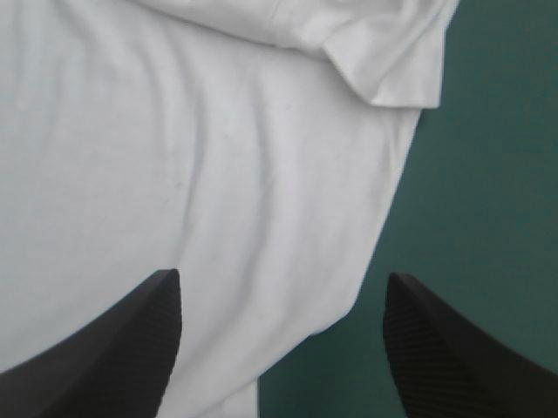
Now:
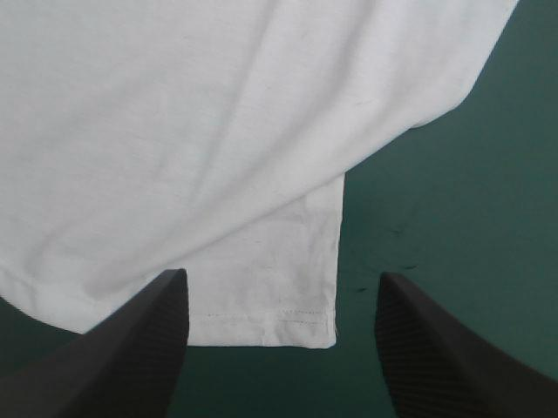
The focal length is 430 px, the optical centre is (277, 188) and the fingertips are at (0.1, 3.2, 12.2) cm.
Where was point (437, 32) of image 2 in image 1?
[321, 253]
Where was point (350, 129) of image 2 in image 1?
[256, 339]
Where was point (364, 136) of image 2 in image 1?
[269, 345]
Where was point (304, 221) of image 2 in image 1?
out of view
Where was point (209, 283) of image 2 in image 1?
out of view
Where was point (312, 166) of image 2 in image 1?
[227, 374]
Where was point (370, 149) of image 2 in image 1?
[275, 358]
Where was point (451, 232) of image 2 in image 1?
out of view
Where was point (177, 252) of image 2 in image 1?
out of view
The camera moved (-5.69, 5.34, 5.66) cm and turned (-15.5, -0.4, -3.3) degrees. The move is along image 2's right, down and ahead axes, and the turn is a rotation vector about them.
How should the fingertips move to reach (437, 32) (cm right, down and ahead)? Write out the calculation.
In image 1: (321, 253)
Lens distortion: small
Corrected for the turn = (321, 253) rotated by (15.5, 0.4, 3.3) degrees = (323, 139)
Disparity in x = 323 − 437 = -114 px
Pixels from centre = 323 − 277 = 46 px
Depth = (focal length × move right − pixels from centre × move ahead) ÷ disparity = (430 × (-5.69) − 46 × 5.66) ÷ (-114) = (-2446.7 − 260.36) ÷ (-114) = -2707.06 ÷ (-114) = 23.7 cm
Right of the camera ≈ 8.7 cm
Down from the camera ≈ -8.6 cm
From the fingertips = (right, down, depth) − fingertips = (8.7, -8.6, 23.7) − (0.1, 3.2, 12.2) = (8.6, -11.8, 11.5) cm
Between the fingers? no
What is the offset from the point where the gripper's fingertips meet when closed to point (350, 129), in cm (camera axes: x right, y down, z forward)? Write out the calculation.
In image 1: (256, 339)
Lens distortion: small
Corrected for the turn = (256, 339) rotated by (15.5, 0.4, 3.3) degrees = (255, 216)
Disparity in x = 255 − 350 = -95 px
Pixels from centre = 255 − 277 = -22 px
Depth = (focal length × move right − pixels from centre × move ahead) ÷ disparity = (430 × (-5.69) − (-22) × 5.66) ÷ (-95) = (-2446.7 − (-124.52)) ÷ (-95) = -2322.18 ÷ (-95) = 24.4 cm
Right of the camera = (x − centre x) × depth ÷ focal length = (350 − 277) × 24.4 ÷ 430 = 4.1 cm
Down from the camera = (y − centre y) × depth ÷ focal length = (129 − 188) × 24.4 ÷ 430 = -3.3 cm
From the fingertips = (right, down, depth) − fingertips = (4.1, -3.3, 24.4) − (0.1, 3.2, 12.2) = (4.0, -6.5, 12.2) cm
Between the fingers? no
